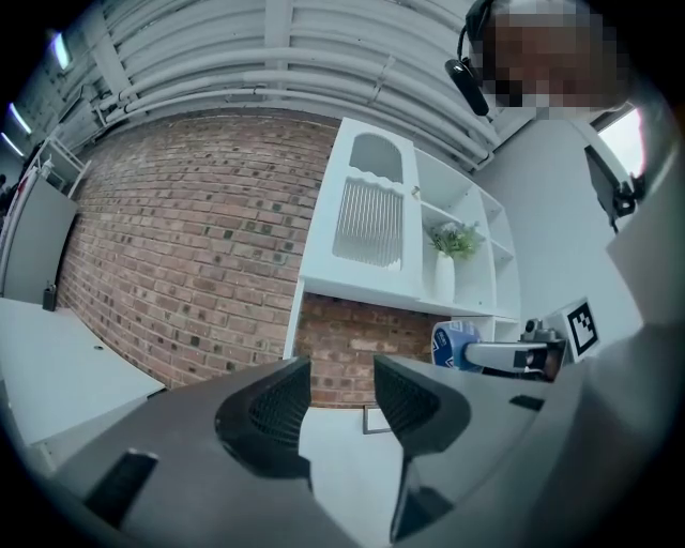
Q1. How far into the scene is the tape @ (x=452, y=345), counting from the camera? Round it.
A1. The distance from the camera to the tape @ (x=452, y=345) comes out to 18 cm.

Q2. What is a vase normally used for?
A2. It is normally used for holding flowers or plants.

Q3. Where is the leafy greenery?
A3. The greenery is in a white vase on a shelf of the white cabinet.

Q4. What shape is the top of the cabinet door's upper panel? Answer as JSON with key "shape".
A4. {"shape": "arched"}

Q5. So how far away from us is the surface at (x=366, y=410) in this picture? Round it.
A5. Looking through the camera, the surface at (x=366, y=410) is about 52 cm away.

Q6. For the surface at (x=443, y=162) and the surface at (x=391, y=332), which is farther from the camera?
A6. Given the surface at (x=443, y=162) and the surface at (x=391, y=332), the farther one from the lens is the surface at (x=443, y=162).

